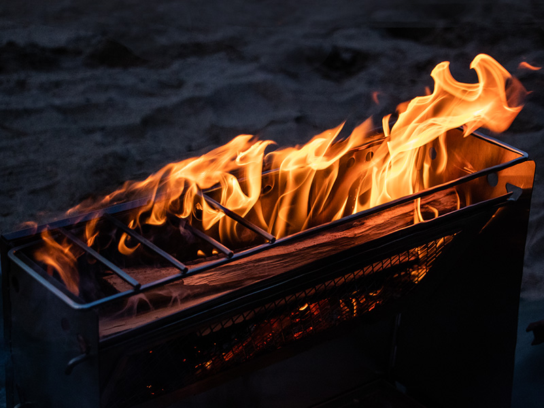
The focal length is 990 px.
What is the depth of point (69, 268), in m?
0.81
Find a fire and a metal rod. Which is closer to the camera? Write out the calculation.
Fire: pixel (308, 170), depth ≈ 95.0 cm
Metal rod: pixel (147, 243), depth ≈ 81.0 cm
Compare the depths: 81.0 < 95.0
Closer to the camera: metal rod
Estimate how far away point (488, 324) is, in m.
1.00
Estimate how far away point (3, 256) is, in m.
0.80
